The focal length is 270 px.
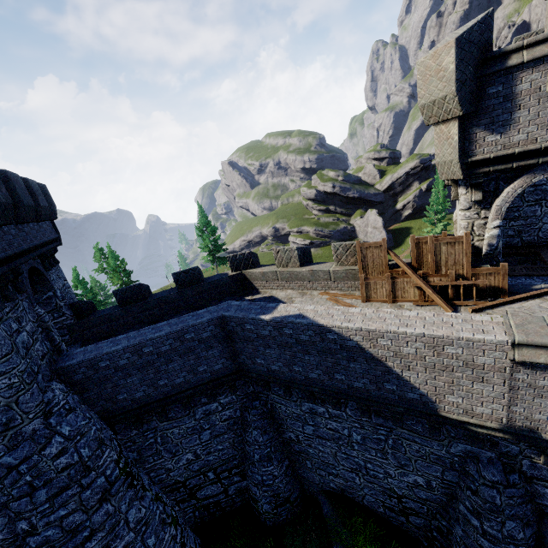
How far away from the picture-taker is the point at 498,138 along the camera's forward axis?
7.66 m

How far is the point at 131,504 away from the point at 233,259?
10.2 m

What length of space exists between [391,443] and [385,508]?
12.7ft

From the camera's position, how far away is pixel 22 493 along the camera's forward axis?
743 centimetres

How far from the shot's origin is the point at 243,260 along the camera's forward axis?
14227 millimetres

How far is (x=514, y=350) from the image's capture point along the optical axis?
5.80m

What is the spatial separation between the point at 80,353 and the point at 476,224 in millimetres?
14415

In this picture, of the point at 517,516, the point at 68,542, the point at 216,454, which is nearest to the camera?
the point at 517,516

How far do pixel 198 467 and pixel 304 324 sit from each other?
371 inches

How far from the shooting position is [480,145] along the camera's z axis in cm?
790

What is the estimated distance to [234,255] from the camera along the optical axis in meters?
14.2

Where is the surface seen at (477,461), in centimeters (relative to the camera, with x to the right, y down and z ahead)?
(582, 535, 784)

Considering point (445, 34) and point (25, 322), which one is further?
point (445, 34)

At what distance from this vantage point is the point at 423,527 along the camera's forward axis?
10.2 meters

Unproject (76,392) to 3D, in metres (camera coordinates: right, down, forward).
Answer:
(-7.00, 4.21, 9.72)

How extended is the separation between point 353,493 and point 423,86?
15.2 meters

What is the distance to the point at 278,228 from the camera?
7106 cm

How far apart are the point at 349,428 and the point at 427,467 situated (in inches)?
102

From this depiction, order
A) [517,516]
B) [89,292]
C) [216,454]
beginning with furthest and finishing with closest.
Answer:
[89,292]
[216,454]
[517,516]

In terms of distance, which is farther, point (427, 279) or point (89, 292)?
point (89, 292)

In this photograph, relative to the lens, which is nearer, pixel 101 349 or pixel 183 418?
pixel 101 349

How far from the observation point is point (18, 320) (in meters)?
8.31

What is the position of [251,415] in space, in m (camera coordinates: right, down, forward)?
(-0.99, 6.21, 12.00)
